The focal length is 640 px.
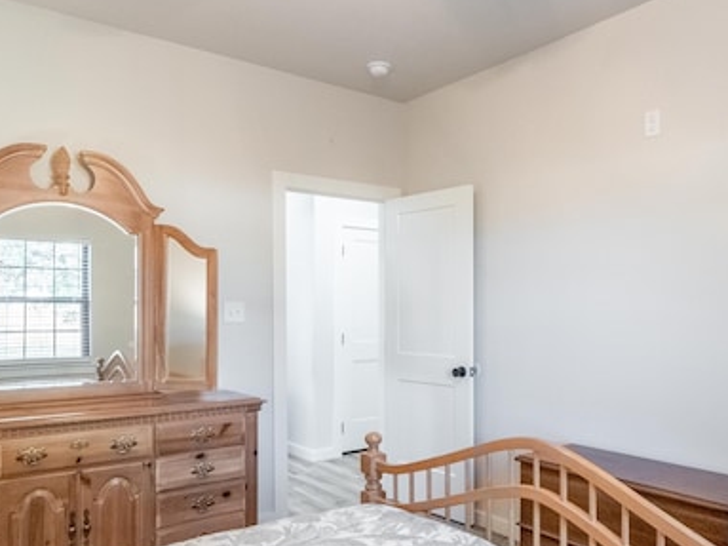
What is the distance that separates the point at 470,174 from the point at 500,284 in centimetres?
69

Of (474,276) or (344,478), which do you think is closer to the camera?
(474,276)

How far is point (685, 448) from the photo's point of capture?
8.33 feet

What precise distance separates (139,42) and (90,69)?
283 millimetres

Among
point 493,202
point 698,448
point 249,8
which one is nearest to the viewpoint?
point 698,448

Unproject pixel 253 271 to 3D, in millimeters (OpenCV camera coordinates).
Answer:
(-591, -1, 3552)

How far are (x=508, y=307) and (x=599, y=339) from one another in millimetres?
590

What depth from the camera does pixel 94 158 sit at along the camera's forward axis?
3.08 metres

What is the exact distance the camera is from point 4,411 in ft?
8.71

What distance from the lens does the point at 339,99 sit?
12.9 ft

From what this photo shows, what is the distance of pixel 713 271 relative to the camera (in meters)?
2.50

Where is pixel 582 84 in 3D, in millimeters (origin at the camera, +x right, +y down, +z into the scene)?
(1061, -900, 3079)

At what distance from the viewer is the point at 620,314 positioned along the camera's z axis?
2837mm

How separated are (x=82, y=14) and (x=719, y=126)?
283 cm

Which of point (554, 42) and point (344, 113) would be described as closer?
point (554, 42)

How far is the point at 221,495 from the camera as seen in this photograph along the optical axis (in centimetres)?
286

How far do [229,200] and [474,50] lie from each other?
4.92ft

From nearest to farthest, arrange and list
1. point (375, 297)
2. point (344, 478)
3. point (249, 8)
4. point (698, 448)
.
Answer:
point (698, 448)
point (249, 8)
point (344, 478)
point (375, 297)

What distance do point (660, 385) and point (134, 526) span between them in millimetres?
2308

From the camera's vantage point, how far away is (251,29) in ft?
10.5

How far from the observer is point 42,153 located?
297 cm

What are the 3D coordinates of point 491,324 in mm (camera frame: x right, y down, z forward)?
(714, 289, 3480)
